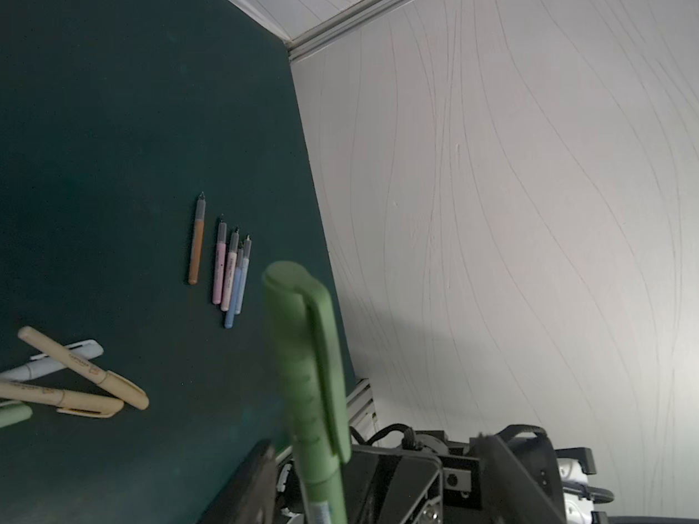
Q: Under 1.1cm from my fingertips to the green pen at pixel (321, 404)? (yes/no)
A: No.
